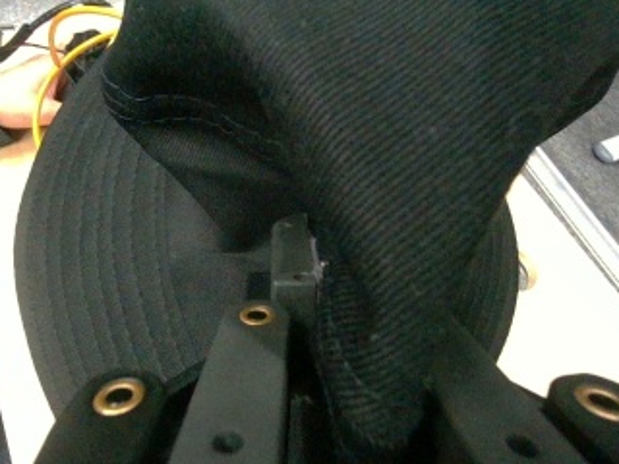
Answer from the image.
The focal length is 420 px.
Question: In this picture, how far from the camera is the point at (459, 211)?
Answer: The estimated depth of the point at (459, 211) from the camera is 0.054 metres.

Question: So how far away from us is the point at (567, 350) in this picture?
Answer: Looking through the camera, the point at (567, 350) is about 0.449 metres away.

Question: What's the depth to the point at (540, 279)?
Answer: Along the camera's viewing axis, the point at (540, 279) is 0.479 metres out.

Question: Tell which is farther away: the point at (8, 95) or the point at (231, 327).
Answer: In terms of distance to the camera, between the point at (8, 95) and the point at (231, 327) the larger belongs to the point at (8, 95).

